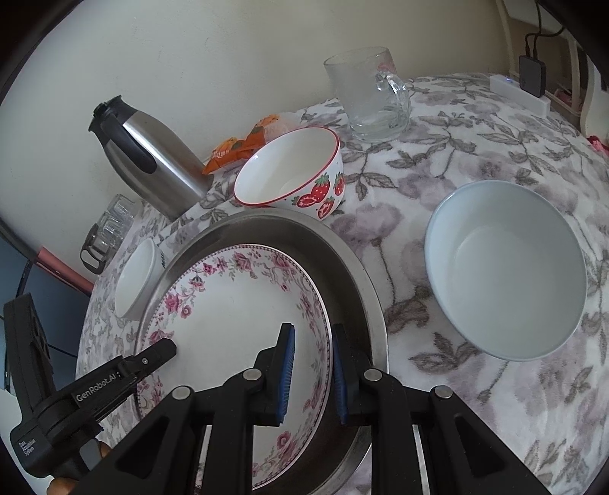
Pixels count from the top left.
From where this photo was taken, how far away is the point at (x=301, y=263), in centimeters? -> 15.0
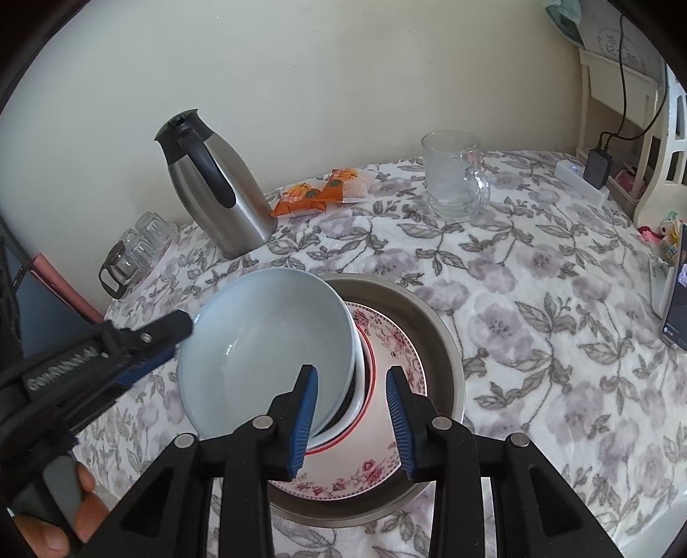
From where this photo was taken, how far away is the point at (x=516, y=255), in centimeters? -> 29.0
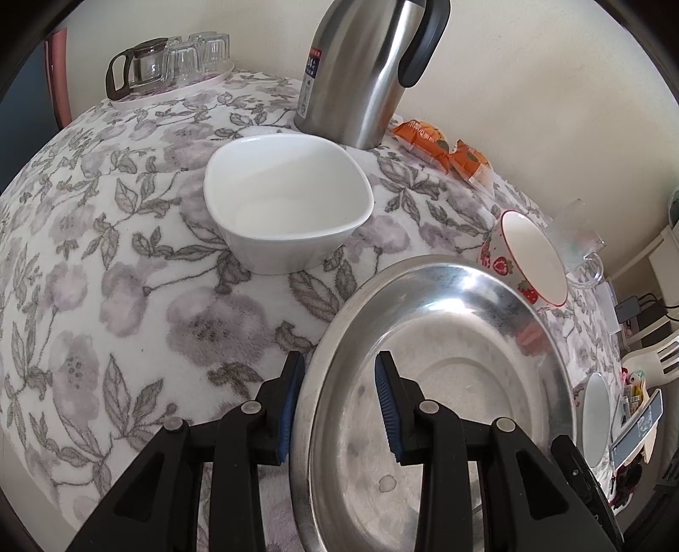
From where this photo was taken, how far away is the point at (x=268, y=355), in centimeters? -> 16.4
